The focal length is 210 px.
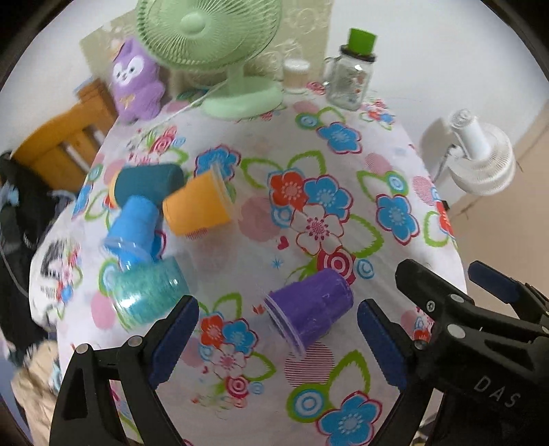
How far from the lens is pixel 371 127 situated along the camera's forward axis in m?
0.357

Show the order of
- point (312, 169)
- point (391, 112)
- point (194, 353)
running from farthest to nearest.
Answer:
point (391, 112)
point (312, 169)
point (194, 353)

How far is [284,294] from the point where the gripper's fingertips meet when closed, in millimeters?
52

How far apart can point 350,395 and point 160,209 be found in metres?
0.342

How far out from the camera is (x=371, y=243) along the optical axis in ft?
0.858

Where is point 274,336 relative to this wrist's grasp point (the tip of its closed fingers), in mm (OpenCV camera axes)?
(-2, 74, 88)

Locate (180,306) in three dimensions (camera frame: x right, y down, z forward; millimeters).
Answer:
(-50, 35, 98)

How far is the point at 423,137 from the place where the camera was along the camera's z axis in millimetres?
593

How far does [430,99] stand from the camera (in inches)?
16.79

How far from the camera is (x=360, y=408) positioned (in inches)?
7.11

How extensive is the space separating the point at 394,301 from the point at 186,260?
0.271 meters

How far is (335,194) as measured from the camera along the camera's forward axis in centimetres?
28.9

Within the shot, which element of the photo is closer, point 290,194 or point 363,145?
point 290,194

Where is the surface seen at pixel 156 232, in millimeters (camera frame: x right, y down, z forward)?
(-168, -10, 262)

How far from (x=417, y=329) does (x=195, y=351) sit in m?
0.283

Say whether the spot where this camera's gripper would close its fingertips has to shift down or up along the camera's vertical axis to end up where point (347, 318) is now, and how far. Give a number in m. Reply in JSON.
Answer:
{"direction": "down", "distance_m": 0.059}

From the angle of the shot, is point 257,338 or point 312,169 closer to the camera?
point 257,338

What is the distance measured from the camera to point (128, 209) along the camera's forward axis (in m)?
0.214

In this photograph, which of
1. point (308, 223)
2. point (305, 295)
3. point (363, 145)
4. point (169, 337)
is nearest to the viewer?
point (169, 337)

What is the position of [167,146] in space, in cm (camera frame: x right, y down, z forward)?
(-20.2, -17.1, 32.5)

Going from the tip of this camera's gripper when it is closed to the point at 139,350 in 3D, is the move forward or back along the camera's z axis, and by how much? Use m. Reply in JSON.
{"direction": "back", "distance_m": 0.068}

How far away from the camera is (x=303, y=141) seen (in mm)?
329

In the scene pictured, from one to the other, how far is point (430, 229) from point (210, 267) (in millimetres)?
332

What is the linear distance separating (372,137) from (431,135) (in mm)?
510

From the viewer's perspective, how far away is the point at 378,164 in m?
0.317

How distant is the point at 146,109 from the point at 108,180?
0.184 m

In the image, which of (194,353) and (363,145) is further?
(363,145)
